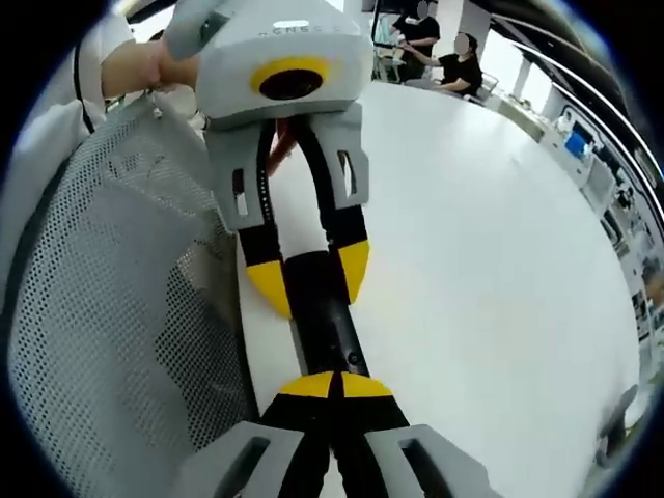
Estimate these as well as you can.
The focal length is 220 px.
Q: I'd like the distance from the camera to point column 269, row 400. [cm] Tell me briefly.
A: 12.5 centimeters, roughly.
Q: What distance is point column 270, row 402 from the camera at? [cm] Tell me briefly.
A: Close to 12.5 centimeters.
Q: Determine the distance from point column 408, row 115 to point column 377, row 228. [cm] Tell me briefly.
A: ~34.7 centimeters
